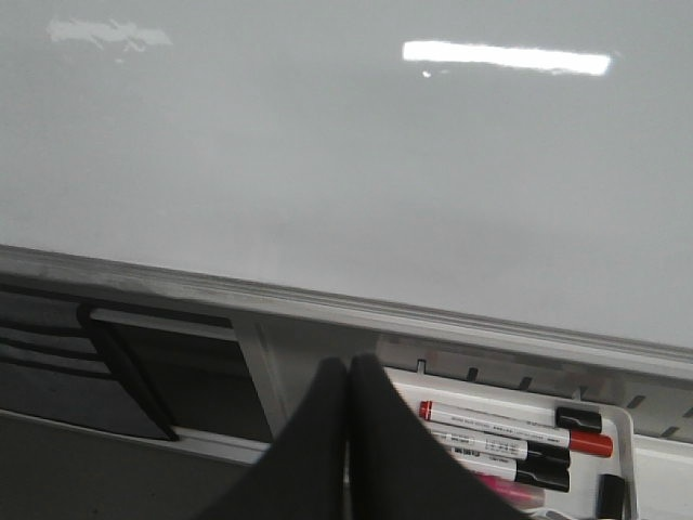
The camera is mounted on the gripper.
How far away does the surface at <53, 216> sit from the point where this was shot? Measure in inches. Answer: ~13.1 in
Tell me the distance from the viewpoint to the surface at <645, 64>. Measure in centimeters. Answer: ~24.1 cm
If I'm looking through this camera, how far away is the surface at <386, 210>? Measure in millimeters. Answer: ~289 mm
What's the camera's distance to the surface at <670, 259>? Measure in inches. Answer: ~10.6 in
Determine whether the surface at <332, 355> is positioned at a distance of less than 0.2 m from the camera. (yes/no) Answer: no
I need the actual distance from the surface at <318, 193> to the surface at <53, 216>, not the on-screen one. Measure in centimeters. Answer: ~17.2 cm
